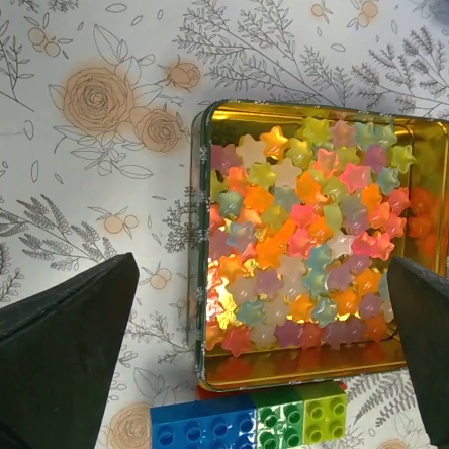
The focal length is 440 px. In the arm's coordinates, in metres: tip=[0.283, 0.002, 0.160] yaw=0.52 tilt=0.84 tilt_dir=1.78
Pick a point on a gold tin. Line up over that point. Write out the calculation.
Gold tin: at (273, 367)
Where the gripper would land: (201, 229)
Error right in the picture ≈ 0.051 m
Error up in the picture ≈ -0.097 m
Picture right, in the arm's axes = (cos(yaw), sin(yaw)) = (cos(0.52), sin(0.52)) = (0.868, 0.497)
Picture up, in the arm's axes = (-sin(yaw), cos(yaw)) = (-0.497, 0.868)
Move = error right × picture right + error up × picture up = 0.051 × (0.868, 0.497) + (-0.097) × (-0.497, 0.868) = (0.092, -0.059) m
Target = tip + move = (0.283, 0.002) + (0.092, -0.059) = (0.375, -0.057) m
Length of the move = √(0.092² + (-0.059)²) = 0.109 m
Already lined up (within 0.02 m)? 0.109 ≥ 0.02, so no
